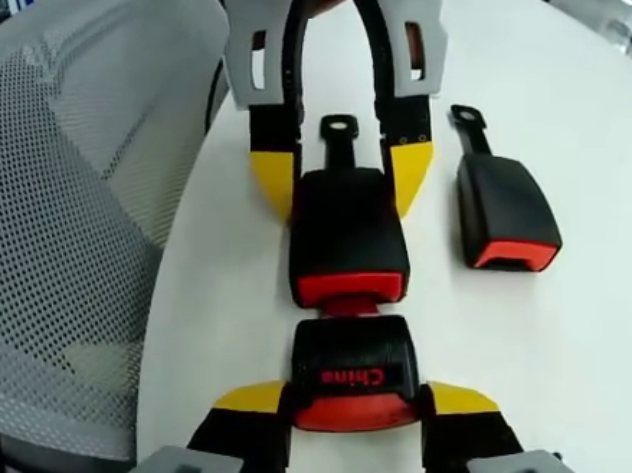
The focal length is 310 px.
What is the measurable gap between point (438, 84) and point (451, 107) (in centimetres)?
12.8

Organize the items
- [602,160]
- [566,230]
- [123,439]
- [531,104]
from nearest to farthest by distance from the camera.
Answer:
1. [123,439]
2. [566,230]
3. [602,160]
4. [531,104]

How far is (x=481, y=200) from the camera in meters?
0.147

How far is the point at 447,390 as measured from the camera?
0.089 meters

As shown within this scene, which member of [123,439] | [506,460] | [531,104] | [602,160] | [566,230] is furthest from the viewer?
[531,104]

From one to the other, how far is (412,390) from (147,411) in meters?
0.136

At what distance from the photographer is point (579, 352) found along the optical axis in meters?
0.120

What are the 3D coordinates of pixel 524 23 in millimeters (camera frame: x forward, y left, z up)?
(446, -463, 497)

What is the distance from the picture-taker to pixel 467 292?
15.1 centimetres

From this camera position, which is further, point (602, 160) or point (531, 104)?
point (531, 104)

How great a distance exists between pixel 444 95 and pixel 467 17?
365 millimetres

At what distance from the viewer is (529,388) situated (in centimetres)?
11.6

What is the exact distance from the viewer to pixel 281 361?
141mm

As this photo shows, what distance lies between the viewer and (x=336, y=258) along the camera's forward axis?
0.134m

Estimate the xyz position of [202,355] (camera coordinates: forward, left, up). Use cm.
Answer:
(14.4, 6.1, -6.2)

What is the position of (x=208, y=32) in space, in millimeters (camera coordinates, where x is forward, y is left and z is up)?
(292, 137, 245)

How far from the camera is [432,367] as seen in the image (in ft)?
0.432

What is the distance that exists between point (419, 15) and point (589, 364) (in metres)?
0.213

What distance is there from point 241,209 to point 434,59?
14.4cm

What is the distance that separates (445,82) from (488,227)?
0.212m

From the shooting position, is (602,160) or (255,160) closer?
(255,160)

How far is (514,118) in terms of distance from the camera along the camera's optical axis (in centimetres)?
23.5

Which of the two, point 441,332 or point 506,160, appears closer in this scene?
point 441,332
